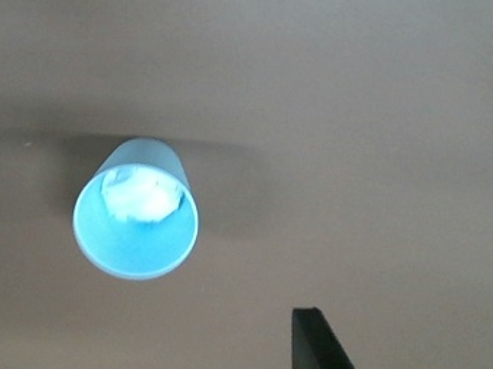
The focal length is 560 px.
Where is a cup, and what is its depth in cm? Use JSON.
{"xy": [136, 212], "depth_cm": 40.7}
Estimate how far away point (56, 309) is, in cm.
45.8
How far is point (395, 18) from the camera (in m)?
0.382
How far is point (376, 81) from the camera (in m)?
0.394
